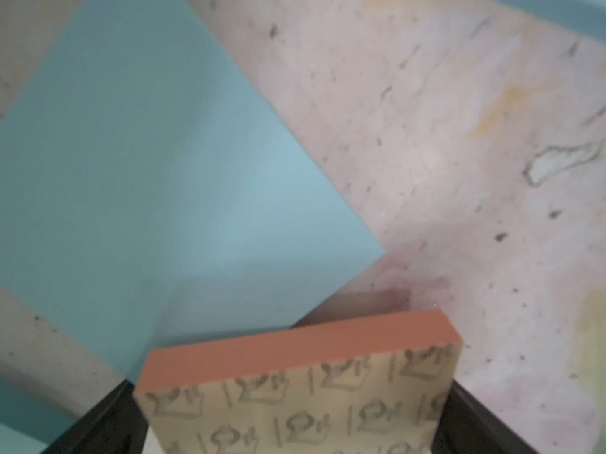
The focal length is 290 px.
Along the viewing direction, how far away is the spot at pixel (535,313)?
The camera is 9.1 cm from the spot at pixel (535,313).

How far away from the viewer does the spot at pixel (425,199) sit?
Somewhere near 7.7 cm.

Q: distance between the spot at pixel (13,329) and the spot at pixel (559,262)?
Best guess: 16.4 cm.

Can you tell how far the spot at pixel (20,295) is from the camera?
I'd say 6.9 cm.

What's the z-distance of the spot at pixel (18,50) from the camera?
Somewhere near 6.0 cm.

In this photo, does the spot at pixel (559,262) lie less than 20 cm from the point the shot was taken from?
Yes.

